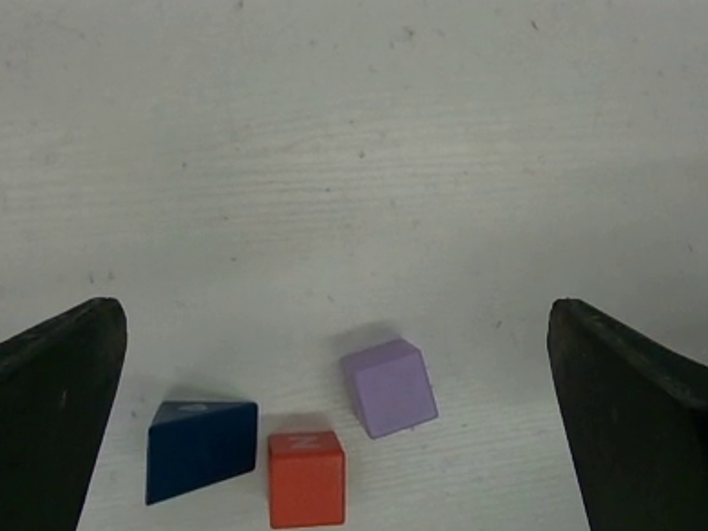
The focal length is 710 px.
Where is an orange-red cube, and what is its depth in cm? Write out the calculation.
Location: (306, 481)
Endpoints: (306, 430), (309, 526)
Size in the image = sqrt((309 - 306)^2 + (526 - 430)^2) = 96 px
Actual size: about 3.8 cm
Depth = focal length * actual size / size in the image = 710 * 3.8 / 96 = 28.1 cm
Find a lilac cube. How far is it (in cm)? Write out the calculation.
Location: (388, 386)
Endpoints: (376, 345), (402, 430)
Size in the image = sqrt((402 - 376)^2 + (430 - 345)^2) = 89 px
Actual size: about 3.7 cm
Depth = focal length * actual size / size in the image = 710 * 3.7 / 89 = 29.5 cm
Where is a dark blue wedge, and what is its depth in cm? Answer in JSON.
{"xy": [201, 446], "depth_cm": 27.7}
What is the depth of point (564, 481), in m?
0.33
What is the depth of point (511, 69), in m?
0.32
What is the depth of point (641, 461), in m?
0.10
